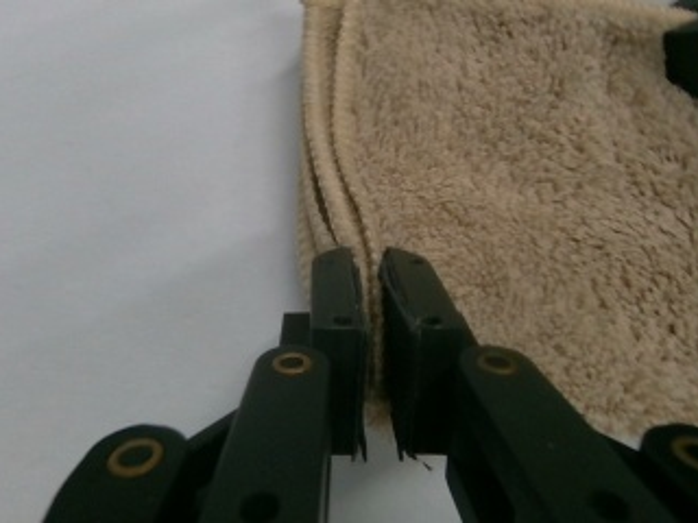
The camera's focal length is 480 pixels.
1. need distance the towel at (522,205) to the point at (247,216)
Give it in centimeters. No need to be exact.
7
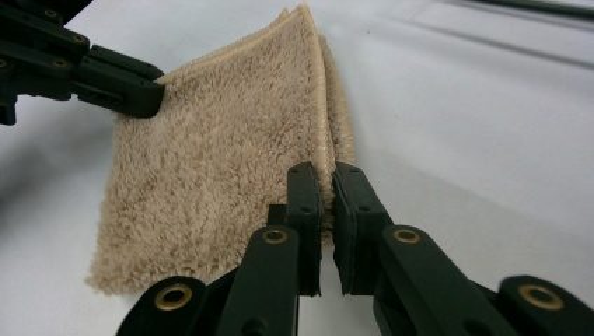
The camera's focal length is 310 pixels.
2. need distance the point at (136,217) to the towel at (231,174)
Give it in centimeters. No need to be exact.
6
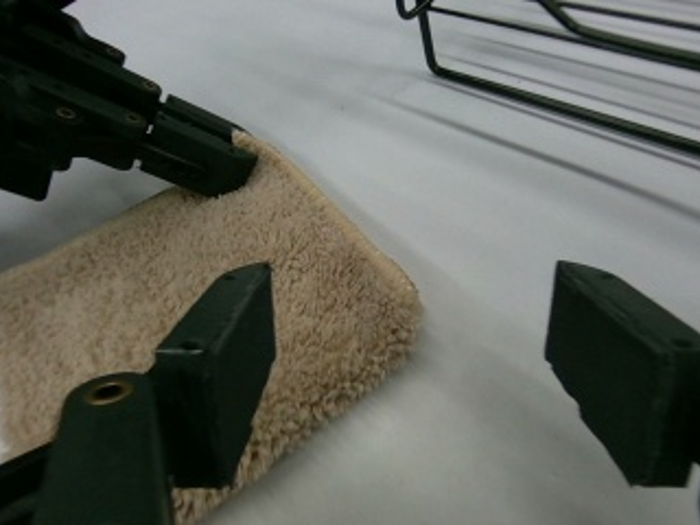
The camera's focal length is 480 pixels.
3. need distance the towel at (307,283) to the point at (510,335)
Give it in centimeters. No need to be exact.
7
